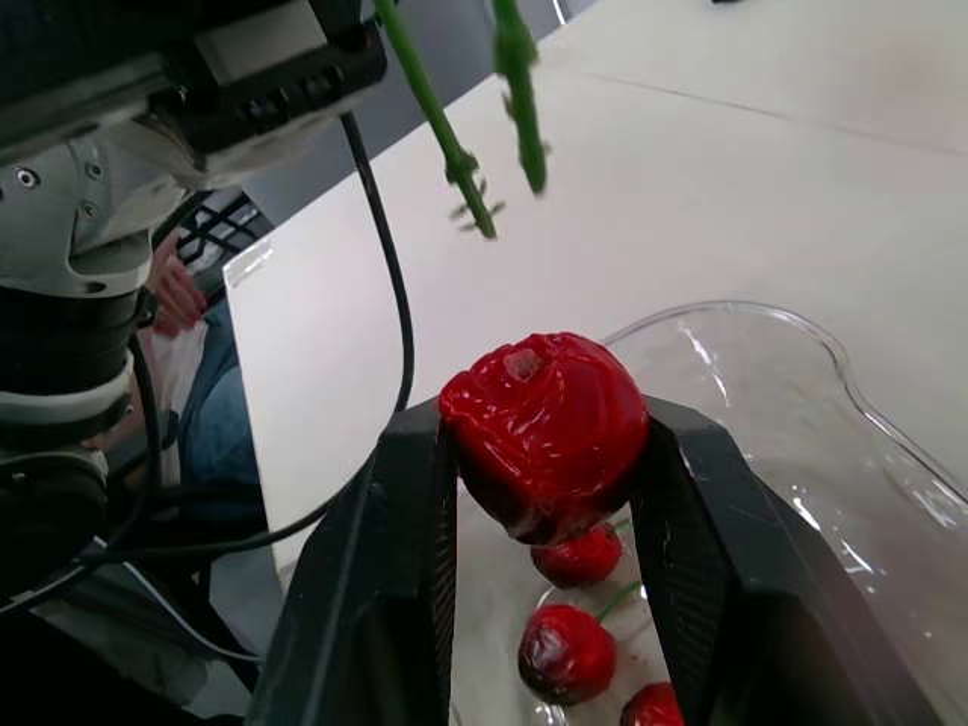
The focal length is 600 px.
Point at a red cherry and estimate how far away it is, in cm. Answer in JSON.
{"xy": [566, 651], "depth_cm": 19.6}
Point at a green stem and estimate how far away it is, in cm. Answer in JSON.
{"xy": [629, 589], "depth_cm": 21.8}
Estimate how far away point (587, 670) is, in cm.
19.3
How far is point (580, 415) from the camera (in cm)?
7.7
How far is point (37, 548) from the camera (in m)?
0.23
